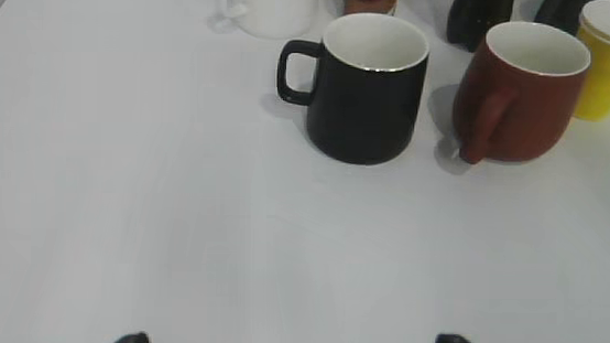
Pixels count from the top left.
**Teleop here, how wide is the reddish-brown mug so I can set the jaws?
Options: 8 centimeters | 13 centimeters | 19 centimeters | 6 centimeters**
8 centimeters

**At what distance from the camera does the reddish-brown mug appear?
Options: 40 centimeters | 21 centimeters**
40 centimeters

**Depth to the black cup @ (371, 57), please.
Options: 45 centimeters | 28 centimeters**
45 centimeters

